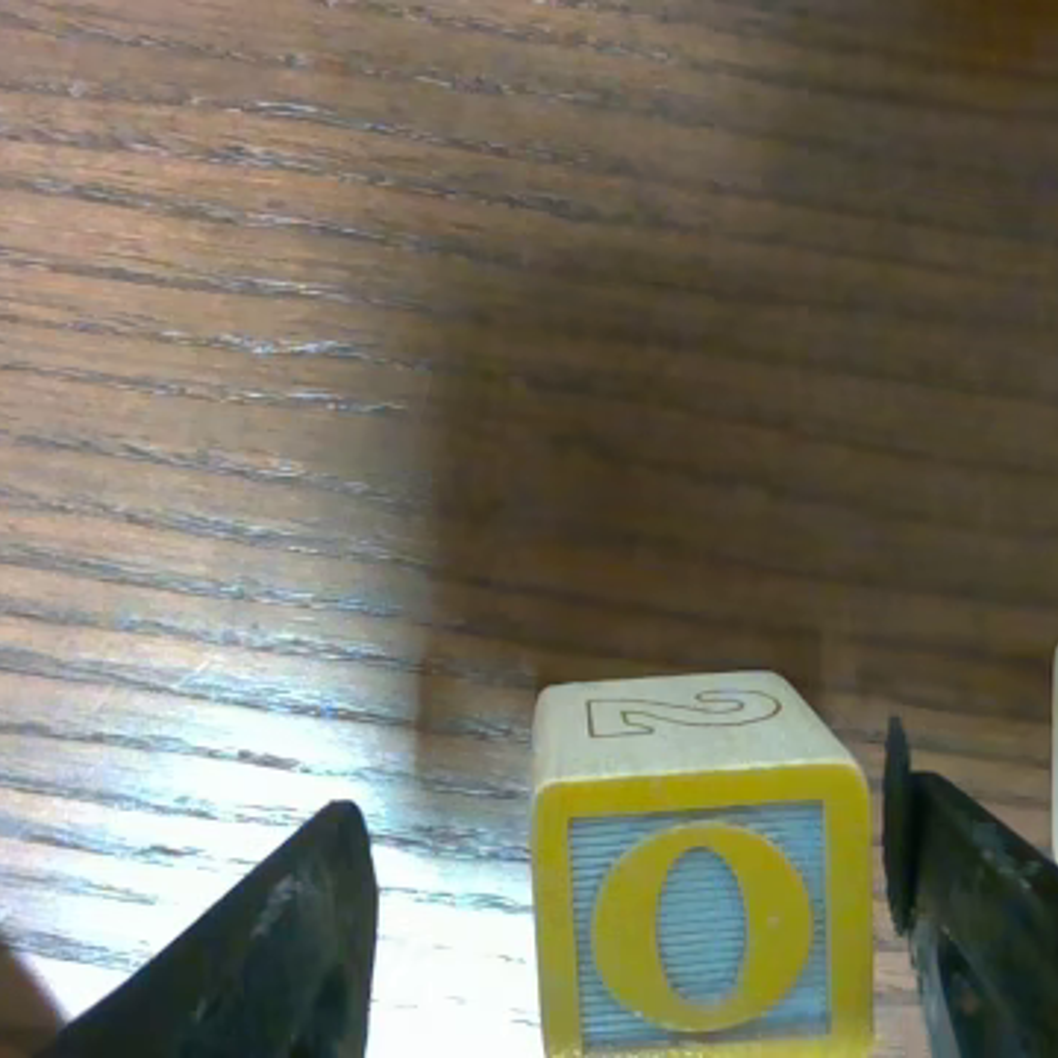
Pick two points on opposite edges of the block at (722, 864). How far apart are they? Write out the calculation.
Real size ≈ 2.9 cm
Opposite edges: (533, 864), (868, 864)
Apparent size = 868 - 533 = 335 px
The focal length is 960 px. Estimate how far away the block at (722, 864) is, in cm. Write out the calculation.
Distance from the camera = focal length · real size / apparent size = 960 · 2.9 / 335 = 8.3 cm
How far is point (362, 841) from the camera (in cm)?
9.8
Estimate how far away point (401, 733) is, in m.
0.111
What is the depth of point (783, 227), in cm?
10.7
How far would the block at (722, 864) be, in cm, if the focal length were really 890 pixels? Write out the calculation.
Distance from the camera = focal length · real size / apparent size = 890 · 2.9 / 335 = 7.7 cm
